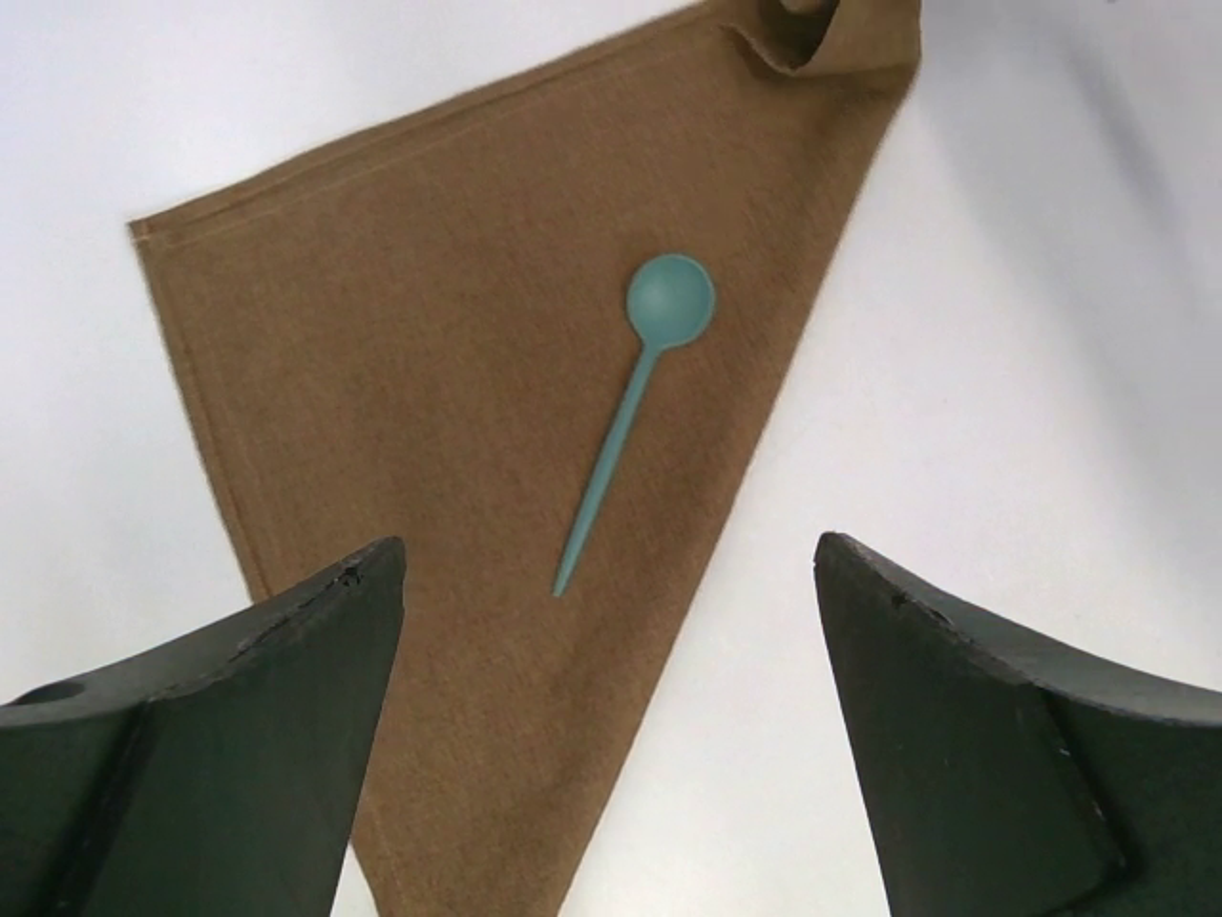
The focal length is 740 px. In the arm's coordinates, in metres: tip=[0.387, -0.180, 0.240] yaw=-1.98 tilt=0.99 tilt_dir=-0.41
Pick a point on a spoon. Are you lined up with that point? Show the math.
Spoon: at (671, 302)
Going straight down, the gripper lands at: (608, 539)
Error right in the image ≈ 0.031 m
Error up in the image ≈ 0.116 m
Image right, in the arm's axes = (cos(yaw), sin(yaw)) = (cos(-1.98), sin(-1.98)) = (-0.398, -0.917)
Image up, in the arm's axes = (-sin(yaw), cos(yaw)) = (0.917, -0.398)
Move = error right × image right + error up × image up = 0.031 × (-0.398, -0.917) + 0.116 × (0.917, -0.398) = (0.094, -0.075) m
Goal = tip + move = (0.387, -0.180) + (0.094, -0.075) = (0.481, -0.255) m
Length of the move = √(0.094² + (-0.075)²) = 0.120 m
Lined up (within 0.02 m)? 0.120 ≥ 0.02, so no
